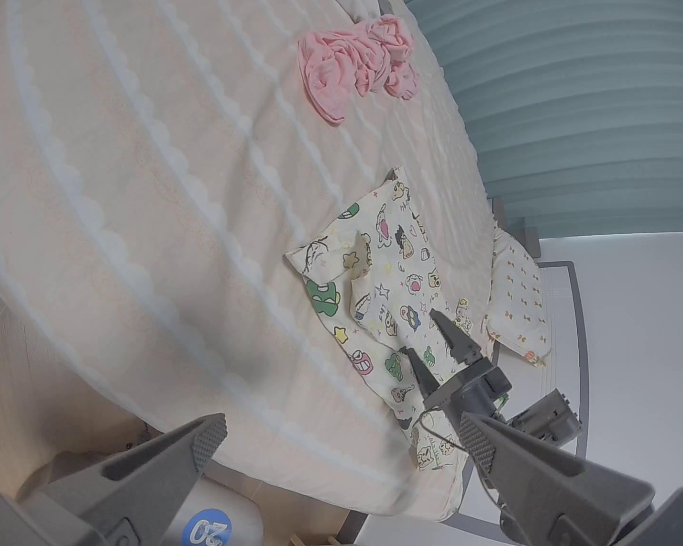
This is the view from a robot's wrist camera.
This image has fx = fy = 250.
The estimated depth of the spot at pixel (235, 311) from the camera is 0.196 m.
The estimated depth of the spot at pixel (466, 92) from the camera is 1.124 m.
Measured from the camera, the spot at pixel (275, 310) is 0.225 m away.
